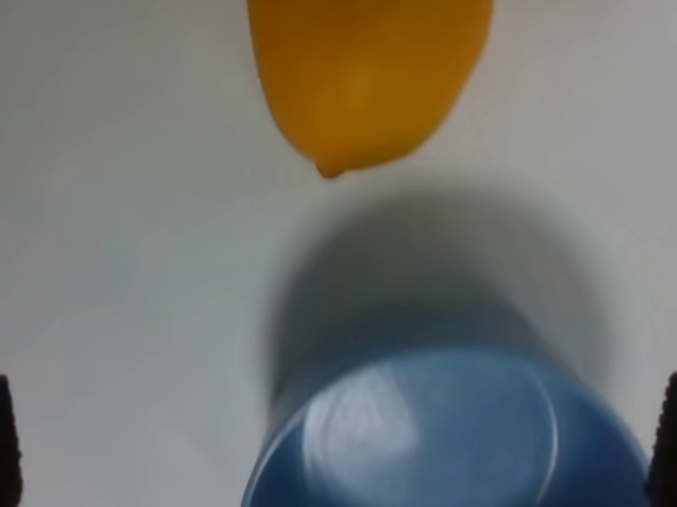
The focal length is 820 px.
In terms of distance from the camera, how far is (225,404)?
0.274m

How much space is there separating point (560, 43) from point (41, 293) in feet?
0.599

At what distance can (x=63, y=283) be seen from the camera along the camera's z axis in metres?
0.264

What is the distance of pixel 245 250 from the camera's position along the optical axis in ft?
0.868

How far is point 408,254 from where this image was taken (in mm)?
268

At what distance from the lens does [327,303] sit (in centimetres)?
27.0

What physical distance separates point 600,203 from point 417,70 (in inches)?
3.76

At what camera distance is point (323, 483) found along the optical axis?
27.7 centimetres

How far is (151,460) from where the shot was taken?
27.7 cm

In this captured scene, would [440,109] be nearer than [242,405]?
Yes

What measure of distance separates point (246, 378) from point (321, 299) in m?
0.036

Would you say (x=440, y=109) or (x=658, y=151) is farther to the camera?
(x=658, y=151)

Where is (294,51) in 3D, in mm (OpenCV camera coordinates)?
(-11, -51, 207)

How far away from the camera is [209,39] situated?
9.91 inches

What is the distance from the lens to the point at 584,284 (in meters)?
0.273

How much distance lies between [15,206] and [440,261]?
0.137 metres

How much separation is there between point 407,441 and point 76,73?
0.520 ft

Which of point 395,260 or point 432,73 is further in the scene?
point 395,260

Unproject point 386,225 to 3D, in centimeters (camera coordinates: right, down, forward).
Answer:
(1.6, -0.9, 26.5)

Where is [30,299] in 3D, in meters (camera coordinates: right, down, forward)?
(-0.099, 0.015, 0.265)

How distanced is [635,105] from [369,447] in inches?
5.49
